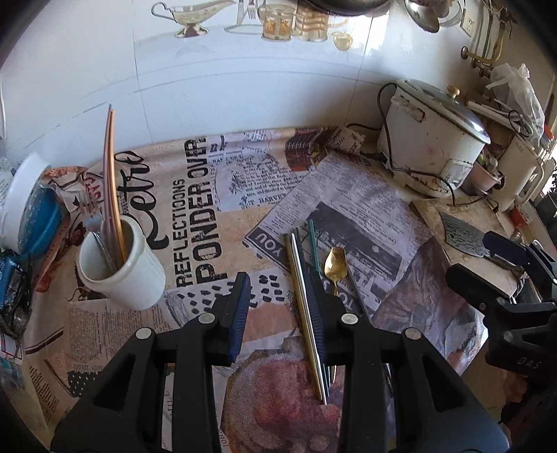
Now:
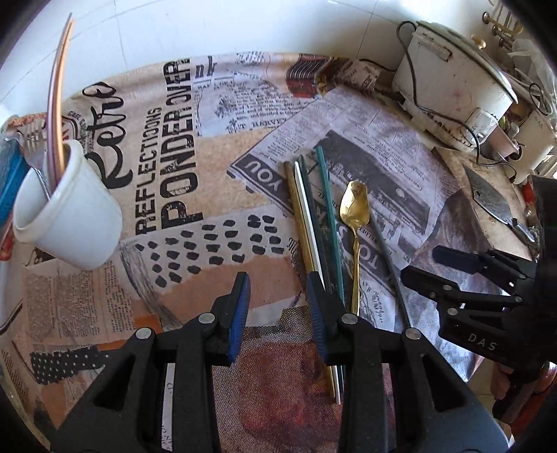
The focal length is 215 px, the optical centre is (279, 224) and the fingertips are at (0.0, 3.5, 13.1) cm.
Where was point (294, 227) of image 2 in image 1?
[291, 282]
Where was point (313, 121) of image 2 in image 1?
[306, 195]
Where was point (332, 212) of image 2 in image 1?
[319, 270]
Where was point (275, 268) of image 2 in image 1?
[278, 310]
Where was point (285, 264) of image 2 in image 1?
[285, 308]
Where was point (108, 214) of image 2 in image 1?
[157, 272]
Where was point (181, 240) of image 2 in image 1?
[212, 292]
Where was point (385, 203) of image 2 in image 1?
[361, 259]
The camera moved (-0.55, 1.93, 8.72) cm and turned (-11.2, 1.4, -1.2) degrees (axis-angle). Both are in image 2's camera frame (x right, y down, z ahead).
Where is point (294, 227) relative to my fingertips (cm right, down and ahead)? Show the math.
In image 1: (291, 282)
Lens distortion: too large to triangulate
Depth ≈ 19.5 cm
Right of the camera = (x − centre x) × depth ÷ focal length = (294 − 279) × 19.5 ÷ 215 = 1.4 cm
Down from the camera = (y − centre y) × depth ÷ focal length = (227 − 224) × 19.5 ÷ 215 = 0.3 cm
Offset = (right, down, depth) − fingertips = (1.4, 0.3, 19.5) − (0.0, 3.5, 13.1) = (1.4, -3.2, 6.4) cm
Between the fingers? no
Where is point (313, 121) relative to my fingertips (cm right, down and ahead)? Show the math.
In image 1: (306, 195)
Lens distortion: too large to triangulate
Depth ≈ 26.9 cm
Right of the camera ≈ 4.7 cm
Down from the camera ≈ -14.2 cm
Offset = (right, down, depth) − fingertips = (4.7, -14.2, 26.9) − (0.0, 3.5, 13.1) = (4.7, -17.7, 13.8) cm
Between the fingers? no
